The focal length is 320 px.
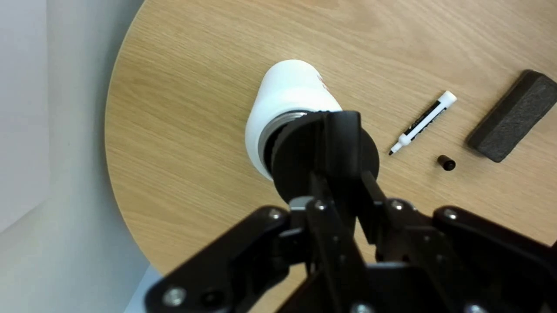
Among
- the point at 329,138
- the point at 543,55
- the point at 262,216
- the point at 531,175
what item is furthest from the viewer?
the point at 531,175

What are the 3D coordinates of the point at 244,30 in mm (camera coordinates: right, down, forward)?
(-47, -167, 418)

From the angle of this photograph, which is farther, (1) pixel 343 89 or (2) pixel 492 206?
(2) pixel 492 206

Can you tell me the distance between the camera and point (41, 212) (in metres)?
0.402

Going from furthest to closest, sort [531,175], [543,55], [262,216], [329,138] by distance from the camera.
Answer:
[531,175]
[543,55]
[329,138]
[262,216]

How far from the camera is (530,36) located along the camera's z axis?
42.1cm

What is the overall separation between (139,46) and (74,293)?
0.425 meters

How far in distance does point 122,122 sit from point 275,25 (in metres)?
0.261

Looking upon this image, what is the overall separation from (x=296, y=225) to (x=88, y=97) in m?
0.444

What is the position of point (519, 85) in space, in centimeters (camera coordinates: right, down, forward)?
(32.5, -9.8, 43.6)

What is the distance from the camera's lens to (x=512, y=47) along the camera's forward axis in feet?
1.398

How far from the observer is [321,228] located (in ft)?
0.344

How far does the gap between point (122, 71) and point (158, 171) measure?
155mm

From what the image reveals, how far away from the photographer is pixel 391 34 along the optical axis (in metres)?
0.420

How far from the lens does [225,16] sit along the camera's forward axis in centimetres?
41.1

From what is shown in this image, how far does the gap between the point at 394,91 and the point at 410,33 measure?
0.250 feet

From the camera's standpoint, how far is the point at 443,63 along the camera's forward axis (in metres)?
0.434

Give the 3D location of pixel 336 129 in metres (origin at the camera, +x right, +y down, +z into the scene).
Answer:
(0.027, -0.014, 0.159)

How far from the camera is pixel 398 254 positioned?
0.347ft

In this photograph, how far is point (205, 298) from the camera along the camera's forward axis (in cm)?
8.4

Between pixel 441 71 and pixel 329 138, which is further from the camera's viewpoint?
pixel 441 71

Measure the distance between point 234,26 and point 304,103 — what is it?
0.231 metres

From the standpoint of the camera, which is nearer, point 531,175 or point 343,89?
point 343,89
